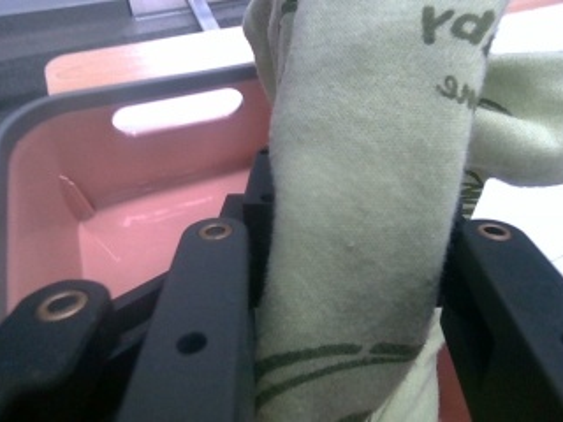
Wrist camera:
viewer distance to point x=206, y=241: 3.0 inches
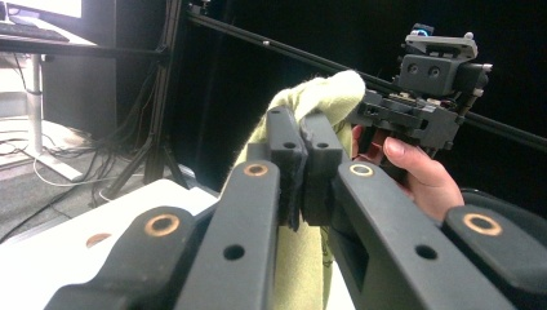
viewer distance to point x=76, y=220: 21.1 inches
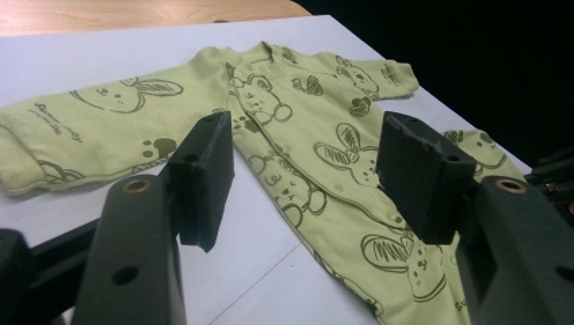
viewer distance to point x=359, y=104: 14.7 inches
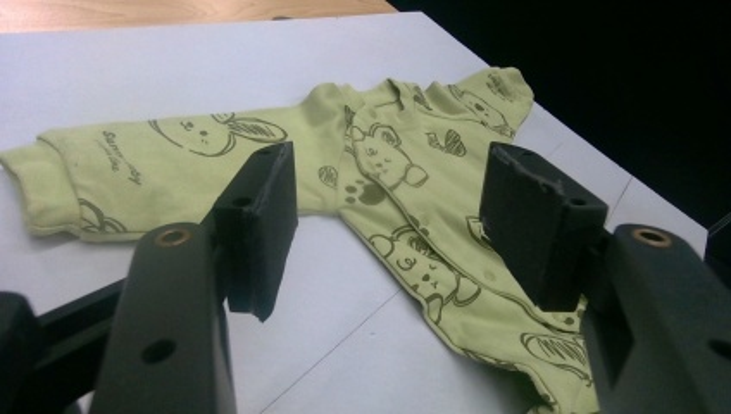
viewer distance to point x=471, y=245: 11.3 inches
